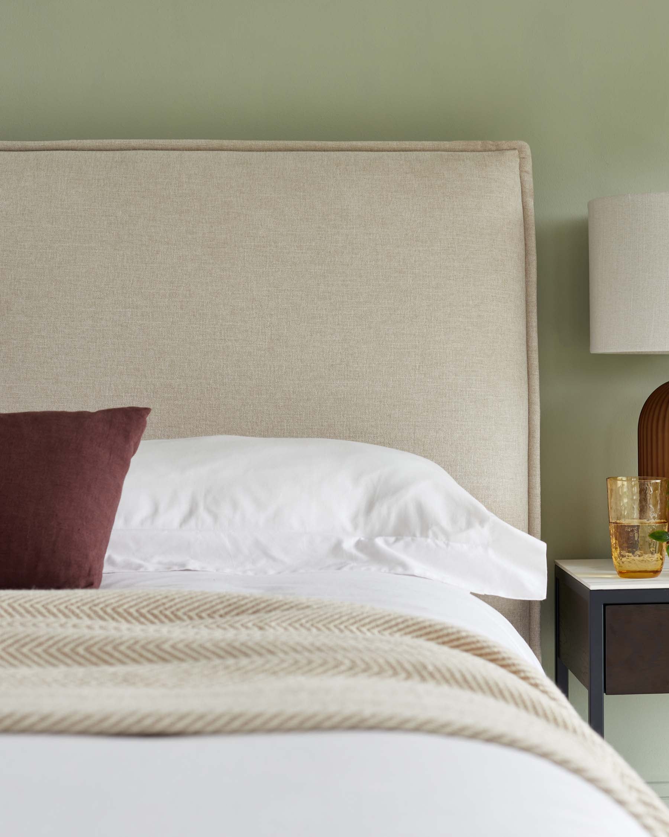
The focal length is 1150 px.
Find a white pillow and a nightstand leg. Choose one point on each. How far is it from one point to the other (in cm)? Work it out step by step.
White pillow: at (312, 513), depth ≈ 152.4 cm
Nightstand leg: at (596, 665), depth ≈ 167.7 cm
Offset across the image ≈ 47.5 cm
Depth offset = 167.7 − 152.4 = 15.3 cm
Distance = √(offset across the image² + depth offset²) = √(47.5² + 15.3²) = 49.9 cm
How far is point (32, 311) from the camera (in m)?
1.850
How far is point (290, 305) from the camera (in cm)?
185.2
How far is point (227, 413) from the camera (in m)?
1.841
